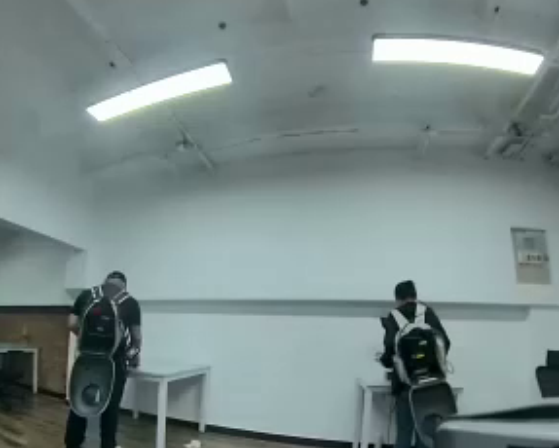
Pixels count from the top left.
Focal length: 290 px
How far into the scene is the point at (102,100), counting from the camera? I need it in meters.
Estimated at 2.235 meters.
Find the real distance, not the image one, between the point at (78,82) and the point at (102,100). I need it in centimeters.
85.8 centimeters or so.
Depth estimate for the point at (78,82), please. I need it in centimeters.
The point at (78,82) sits about 267.1 centimeters away.
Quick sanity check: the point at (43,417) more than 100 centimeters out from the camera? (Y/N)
Y.
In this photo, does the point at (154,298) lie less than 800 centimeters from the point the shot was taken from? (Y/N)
Y.
